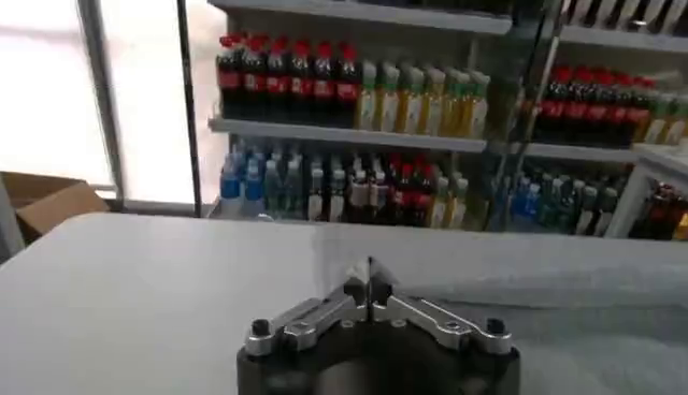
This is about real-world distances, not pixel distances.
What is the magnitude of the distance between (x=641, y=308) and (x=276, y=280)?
337 millimetres

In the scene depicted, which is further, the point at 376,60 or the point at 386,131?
the point at 376,60

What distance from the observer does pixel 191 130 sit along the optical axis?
1.008 m

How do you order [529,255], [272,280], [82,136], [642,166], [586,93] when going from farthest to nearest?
[82,136] → [586,93] → [642,166] → [529,255] → [272,280]

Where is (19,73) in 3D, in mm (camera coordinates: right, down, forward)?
(-1484, -587, 1612)

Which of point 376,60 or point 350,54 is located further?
point 376,60

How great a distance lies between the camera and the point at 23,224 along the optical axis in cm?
140.3

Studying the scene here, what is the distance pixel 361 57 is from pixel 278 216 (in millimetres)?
689

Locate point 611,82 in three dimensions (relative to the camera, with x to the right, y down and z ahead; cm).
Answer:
(87.8, -39.6, 115.9)

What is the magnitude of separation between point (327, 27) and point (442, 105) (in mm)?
543

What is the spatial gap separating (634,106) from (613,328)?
1210 millimetres

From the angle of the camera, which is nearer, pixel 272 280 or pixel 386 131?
pixel 272 280

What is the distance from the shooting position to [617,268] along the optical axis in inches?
15.21

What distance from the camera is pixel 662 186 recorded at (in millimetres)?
1323

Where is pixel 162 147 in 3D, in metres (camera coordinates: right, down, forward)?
(-0.913, -0.273, 1.770)

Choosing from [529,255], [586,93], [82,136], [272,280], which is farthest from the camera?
[82,136]

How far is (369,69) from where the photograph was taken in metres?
1.084

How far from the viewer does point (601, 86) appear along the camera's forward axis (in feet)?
3.751

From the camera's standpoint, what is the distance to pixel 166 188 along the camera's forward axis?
1.856 metres

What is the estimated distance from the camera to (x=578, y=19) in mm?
1073

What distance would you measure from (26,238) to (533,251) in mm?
1847

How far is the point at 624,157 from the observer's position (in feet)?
3.726

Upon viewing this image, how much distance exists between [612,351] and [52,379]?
39.0 centimetres
